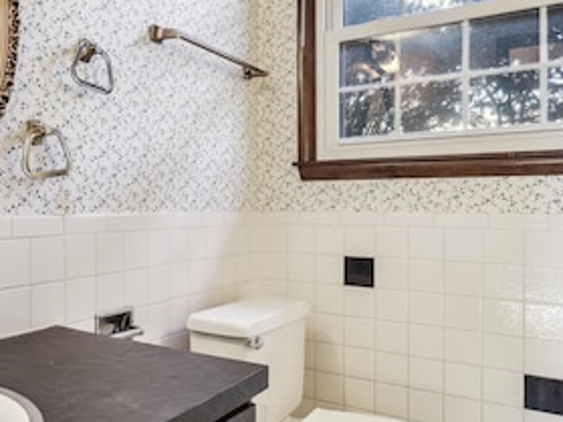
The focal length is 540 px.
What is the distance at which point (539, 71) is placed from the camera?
6.71 ft

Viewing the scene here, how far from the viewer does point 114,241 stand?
1.48 m

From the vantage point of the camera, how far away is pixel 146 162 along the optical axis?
5.42ft

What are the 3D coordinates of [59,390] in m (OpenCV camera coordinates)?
(-0.36, 0.29, 0.82)

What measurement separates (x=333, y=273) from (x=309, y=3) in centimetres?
110

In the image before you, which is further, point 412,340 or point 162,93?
point 412,340

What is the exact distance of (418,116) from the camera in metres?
2.18

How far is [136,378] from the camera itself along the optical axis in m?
0.91

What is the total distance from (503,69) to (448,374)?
3.50 ft

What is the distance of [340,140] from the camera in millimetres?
2266

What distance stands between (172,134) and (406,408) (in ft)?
4.29

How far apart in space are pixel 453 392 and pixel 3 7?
1881 millimetres

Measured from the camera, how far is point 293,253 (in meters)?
2.29

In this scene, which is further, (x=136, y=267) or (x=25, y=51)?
(x=136, y=267)

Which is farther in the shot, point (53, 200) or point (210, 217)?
point (210, 217)

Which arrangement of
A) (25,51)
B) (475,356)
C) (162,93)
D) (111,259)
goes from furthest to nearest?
1. (475,356)
2. (162,93)
3. (111,259)
4. (25,51)

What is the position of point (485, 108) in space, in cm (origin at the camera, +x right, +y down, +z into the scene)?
(66, -36, 210)

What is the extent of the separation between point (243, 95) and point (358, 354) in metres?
1.12

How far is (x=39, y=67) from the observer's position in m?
1.24

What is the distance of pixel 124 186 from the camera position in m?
1.55

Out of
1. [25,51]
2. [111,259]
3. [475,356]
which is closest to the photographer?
[25,51]

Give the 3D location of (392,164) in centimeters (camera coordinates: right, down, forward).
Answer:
(37, -17, 215)

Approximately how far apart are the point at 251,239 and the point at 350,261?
0.39 metres
